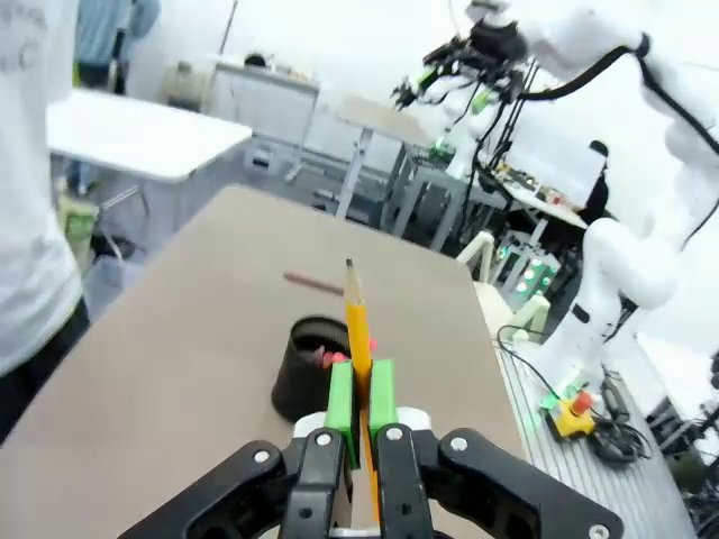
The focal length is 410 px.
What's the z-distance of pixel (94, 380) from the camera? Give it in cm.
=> 38.0 cm
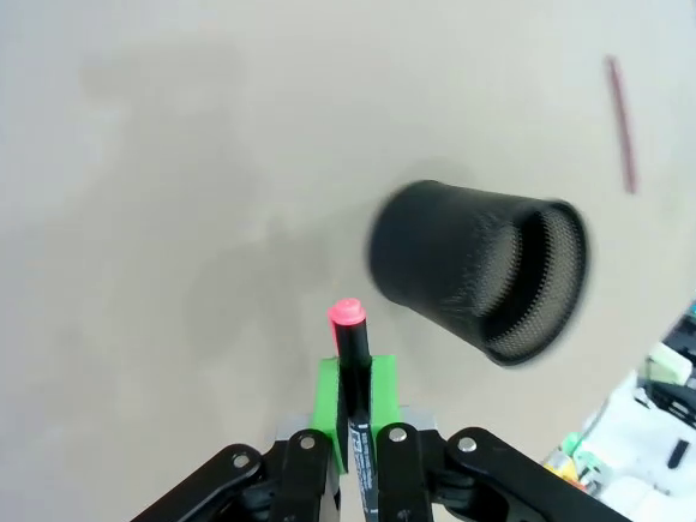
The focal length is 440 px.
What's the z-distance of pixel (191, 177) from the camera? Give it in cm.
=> 20.3 cm
